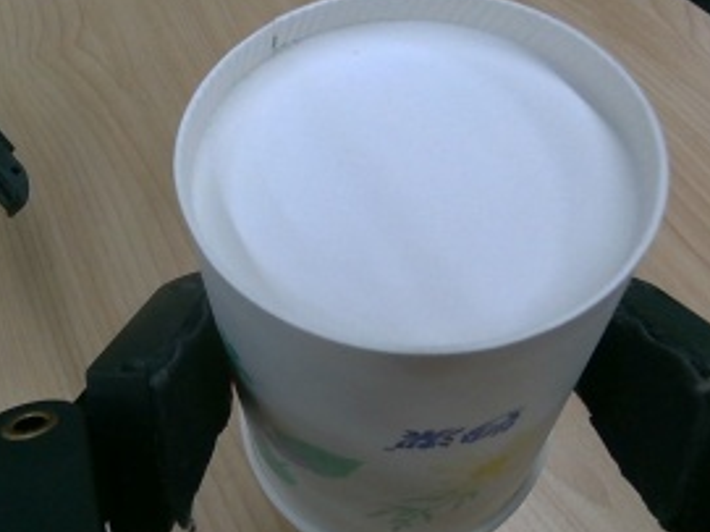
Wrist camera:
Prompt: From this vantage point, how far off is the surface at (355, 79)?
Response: approximately 7.8 centimetres

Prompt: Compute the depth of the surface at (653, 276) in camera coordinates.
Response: approximately 26.3 centimetres

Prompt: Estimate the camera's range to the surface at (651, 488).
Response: approximately 7.5 centimetres

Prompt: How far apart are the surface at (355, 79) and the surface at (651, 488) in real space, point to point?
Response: approximately 6.8 centimetres

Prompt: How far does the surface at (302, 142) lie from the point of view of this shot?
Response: approximately 7.3 centimetres

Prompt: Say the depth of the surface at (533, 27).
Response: approximately 7.9 centimetres

